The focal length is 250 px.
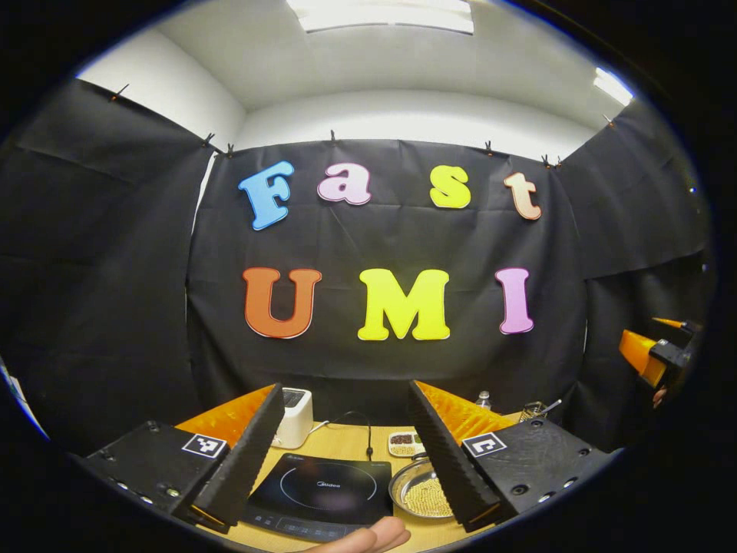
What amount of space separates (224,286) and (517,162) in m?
1.51

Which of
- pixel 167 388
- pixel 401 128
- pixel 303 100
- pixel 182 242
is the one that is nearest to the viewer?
pixel 167 388

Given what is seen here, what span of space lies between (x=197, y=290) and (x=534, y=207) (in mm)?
1508

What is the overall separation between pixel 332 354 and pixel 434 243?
1.992ft

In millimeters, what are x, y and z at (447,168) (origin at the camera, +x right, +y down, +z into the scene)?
(366, -555, 978)

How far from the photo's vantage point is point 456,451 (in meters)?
0.07

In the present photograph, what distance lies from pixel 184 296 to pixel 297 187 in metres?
0.70

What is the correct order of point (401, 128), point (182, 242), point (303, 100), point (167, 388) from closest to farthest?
point (167, 388) < point (182, 242) < point (401, 128) < point (303, 100)

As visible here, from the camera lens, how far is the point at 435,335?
841 millimetres

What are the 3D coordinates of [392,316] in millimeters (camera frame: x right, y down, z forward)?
(88, 161, 869)

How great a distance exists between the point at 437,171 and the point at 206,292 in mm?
1151

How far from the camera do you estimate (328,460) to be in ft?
1.52

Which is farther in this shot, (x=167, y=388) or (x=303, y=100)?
(x=303, y=100)

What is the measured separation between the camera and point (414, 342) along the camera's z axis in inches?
32.98

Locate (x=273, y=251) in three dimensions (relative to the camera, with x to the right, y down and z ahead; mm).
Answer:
(-370, -112, 905)

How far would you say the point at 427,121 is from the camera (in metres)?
1.37

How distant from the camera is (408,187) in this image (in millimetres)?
968

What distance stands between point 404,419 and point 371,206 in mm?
951

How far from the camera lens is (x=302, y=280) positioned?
34.86 inches

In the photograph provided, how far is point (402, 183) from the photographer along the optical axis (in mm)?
972

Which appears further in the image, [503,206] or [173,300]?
[503,206]

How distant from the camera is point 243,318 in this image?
0.84 meters

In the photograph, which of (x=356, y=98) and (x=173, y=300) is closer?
(x=173, y=300)
